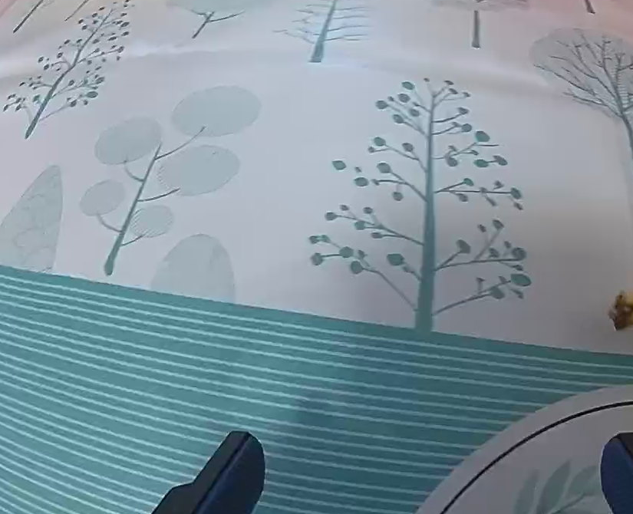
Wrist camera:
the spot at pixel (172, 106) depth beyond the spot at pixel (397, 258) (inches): 2
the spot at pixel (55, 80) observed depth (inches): 10
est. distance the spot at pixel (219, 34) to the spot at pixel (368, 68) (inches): 4
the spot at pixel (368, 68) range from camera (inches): 9
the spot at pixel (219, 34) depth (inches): 10
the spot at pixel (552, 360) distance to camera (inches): 6
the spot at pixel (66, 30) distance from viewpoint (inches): 11
